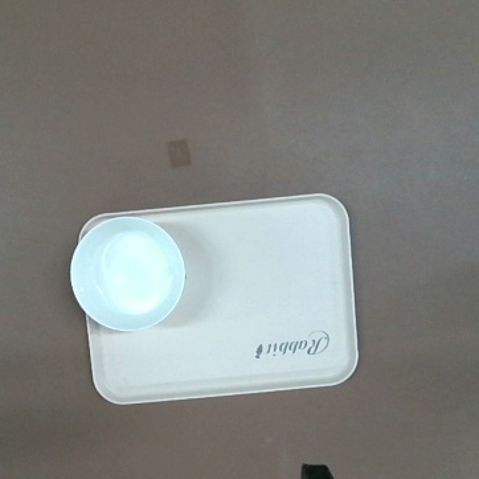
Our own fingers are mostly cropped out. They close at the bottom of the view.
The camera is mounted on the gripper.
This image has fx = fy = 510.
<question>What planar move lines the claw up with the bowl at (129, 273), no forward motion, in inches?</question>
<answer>For a straight-on approach to the bowl, shift the end effector 2.0 inches left and 1.4 inches up.</answer>
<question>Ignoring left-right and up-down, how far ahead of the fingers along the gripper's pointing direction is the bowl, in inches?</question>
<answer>The fingertips would come level with the bowl after a forward move of 16.3 inches.</answer>
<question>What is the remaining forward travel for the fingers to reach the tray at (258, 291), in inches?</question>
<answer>To be level with the tray, the gripper must still advance 16.9 inches.</answer>
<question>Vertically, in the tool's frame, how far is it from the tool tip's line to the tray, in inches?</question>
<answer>In end-effector coordinates, the vertical delta from the gripper's pointing axis to the tray is 0.5 inches up.</answer>
